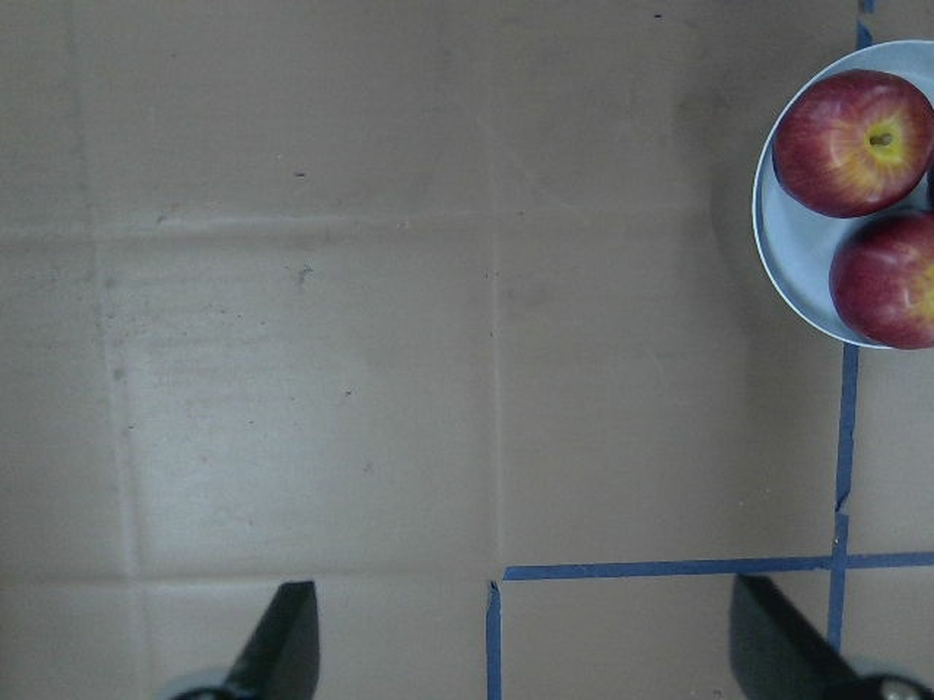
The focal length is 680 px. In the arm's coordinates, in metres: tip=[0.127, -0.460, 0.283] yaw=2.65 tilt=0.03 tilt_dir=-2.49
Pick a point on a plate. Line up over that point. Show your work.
Plate: pixel (788, 248)
Spot straight below the gripper: (487, 406)
Offset right in the image ≈ 0.188 m
Offset up in the image ≈ 0.096 m
Image right, in the arm's axes = (cos(yaw), sin(yaw)) = (cos(2.65), sin(2.65)) = (-0.882, 0.472)
Image up, in the arm's axes = (-sin(yaw), cos(yaw)) = (-0.472, -0.882)
Move = offset right × image right + offset up × image up = 0.188 × (-0.882, 0.472) + 0.096 × (-0.472, -0.882) = (-0.211, 0.004) m
New position = tip + move = (0.127, -0.460) + (-0.211, 0.004) = (-0.084, -0.456) m
Length of the move = √((-0.211)² + 0.004²) = 0.211 m
Already lined up (within 0.02 m)? 0.211 ≥ 0.02, so no
